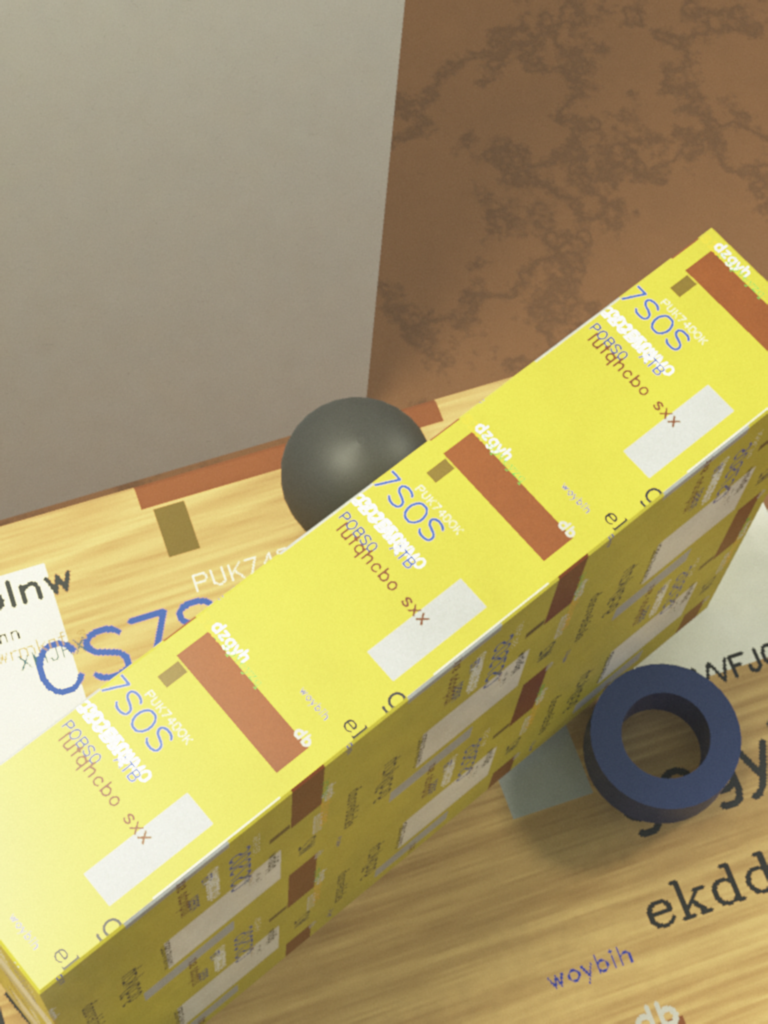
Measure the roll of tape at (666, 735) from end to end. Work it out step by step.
Actual size ≈ 5.7 cm
Opposite edges: (617, 809), (705, 677)
Apparent size = √((705 − 617)² + (809 − 677)²) = 159 px
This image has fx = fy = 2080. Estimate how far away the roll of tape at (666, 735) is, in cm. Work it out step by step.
Distance = focal length × actual size ÷ apparent size = 2080 × 5.7 ÷ 159 = 74.6 cm
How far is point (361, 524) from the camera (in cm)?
56.7
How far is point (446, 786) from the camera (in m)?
0.68
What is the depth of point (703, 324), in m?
0.60
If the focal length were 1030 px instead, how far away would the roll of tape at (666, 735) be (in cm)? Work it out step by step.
Distance = focal length × actual size ÷ apparent size = 1030 × 5.7 ÷ 159 = 36.9 cm
